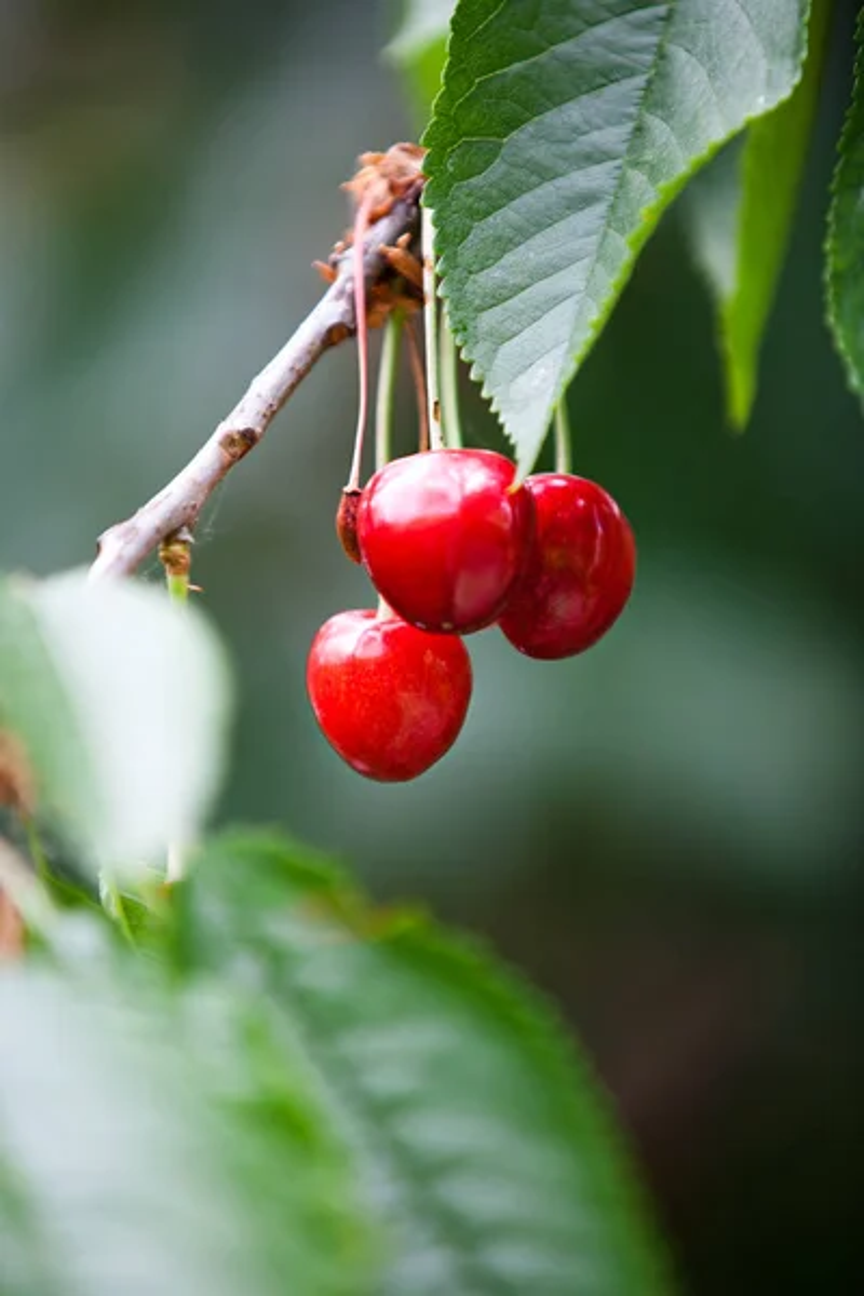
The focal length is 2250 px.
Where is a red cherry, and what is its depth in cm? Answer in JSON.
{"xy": [571, 569], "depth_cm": 30.1}
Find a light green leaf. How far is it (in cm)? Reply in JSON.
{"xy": [430, 1083], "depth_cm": 22.4}
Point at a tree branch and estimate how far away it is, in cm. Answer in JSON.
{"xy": [255, 402], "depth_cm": 28.0}
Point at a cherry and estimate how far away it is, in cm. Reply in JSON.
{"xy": [446, 536], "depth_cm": 27.8}
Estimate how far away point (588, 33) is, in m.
0.285
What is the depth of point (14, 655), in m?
0.226
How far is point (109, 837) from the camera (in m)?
0.215
